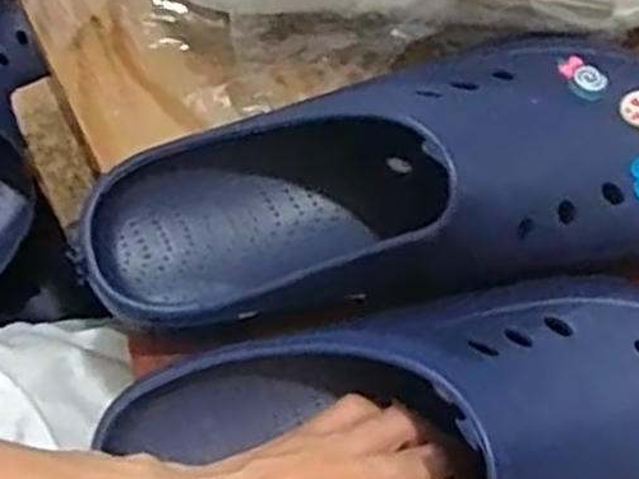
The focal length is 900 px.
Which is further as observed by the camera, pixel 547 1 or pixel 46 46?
pixel 46 46

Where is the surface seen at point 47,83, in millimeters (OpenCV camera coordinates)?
(-154, -89, 517)

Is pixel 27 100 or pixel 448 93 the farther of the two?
pixel 27 100

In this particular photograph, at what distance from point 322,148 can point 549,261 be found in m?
0.125

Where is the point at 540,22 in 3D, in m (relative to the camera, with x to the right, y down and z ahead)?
(0.109, -0.108, 0.438)

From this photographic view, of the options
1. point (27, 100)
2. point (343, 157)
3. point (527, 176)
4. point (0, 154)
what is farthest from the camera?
point (0, 154)

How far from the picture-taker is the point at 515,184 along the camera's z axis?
0.378 metres

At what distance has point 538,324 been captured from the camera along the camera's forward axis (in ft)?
1.298

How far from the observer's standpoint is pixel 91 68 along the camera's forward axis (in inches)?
19.00

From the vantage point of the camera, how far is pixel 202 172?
43.8 centimetres

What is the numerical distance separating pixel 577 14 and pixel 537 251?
122mm

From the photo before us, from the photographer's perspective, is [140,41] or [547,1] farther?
[140,41]

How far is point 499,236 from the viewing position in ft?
1.271

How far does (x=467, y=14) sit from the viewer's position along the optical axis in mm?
433

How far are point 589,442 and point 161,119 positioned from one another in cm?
26.6

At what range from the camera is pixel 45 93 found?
51.5 centimetres

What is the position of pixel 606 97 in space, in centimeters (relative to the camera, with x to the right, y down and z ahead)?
(13.4, -6.6, 41.2)

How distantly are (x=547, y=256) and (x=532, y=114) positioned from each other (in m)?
0.066

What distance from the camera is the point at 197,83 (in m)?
0.475

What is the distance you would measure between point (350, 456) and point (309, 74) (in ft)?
0.666

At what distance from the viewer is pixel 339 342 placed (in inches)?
15.05

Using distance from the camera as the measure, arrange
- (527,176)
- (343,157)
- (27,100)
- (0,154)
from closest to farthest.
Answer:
(527,176) < (343,157) < (27,100) < (0,154)

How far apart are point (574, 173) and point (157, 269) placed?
198 mm
